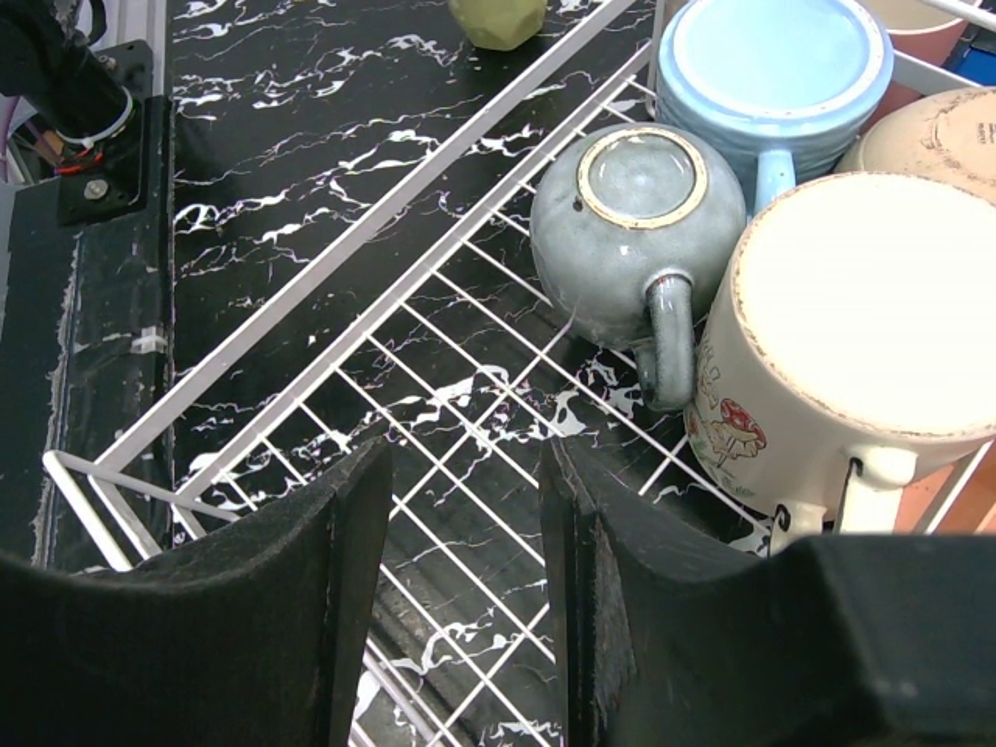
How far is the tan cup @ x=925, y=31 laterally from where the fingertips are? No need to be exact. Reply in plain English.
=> With respect to the gripper tips, the lateral displacement of the tan cup @ x=925, y=31 is 225 mm right.
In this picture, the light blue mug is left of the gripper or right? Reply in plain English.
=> Measured against the claw, the light blue mug lies right.
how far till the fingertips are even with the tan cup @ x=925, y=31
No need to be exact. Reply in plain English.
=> In the pointing direction, the distance still to close between the jaws and the tan cup @ x=925, y=31 is 241 mm.
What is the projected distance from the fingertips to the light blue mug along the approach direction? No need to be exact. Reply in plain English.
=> Ignoring sideways offset, the light blue mug is ahead of the fingertips along the tool axis by 187 mm.
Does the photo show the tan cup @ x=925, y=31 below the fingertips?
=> No.
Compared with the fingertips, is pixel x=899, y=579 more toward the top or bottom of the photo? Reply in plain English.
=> Pixel x=899, y=579 is closer to the bottom edge than the fingertips.
